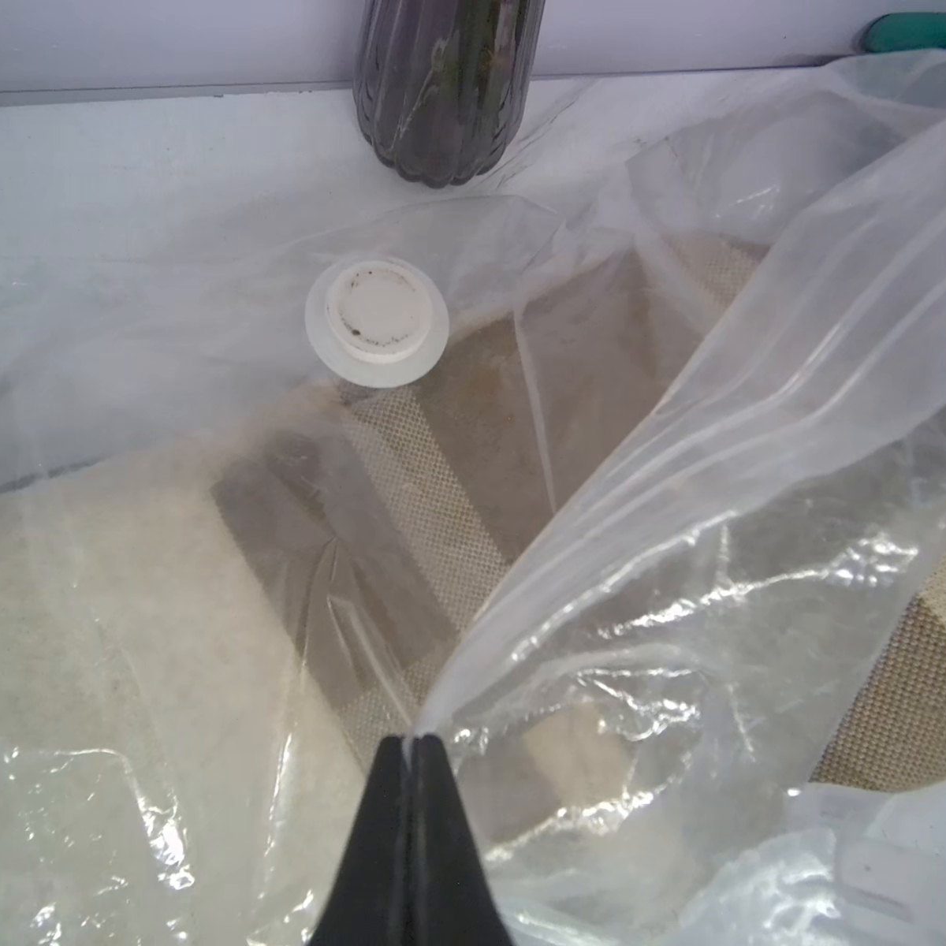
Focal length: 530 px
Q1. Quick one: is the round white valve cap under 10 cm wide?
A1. yep

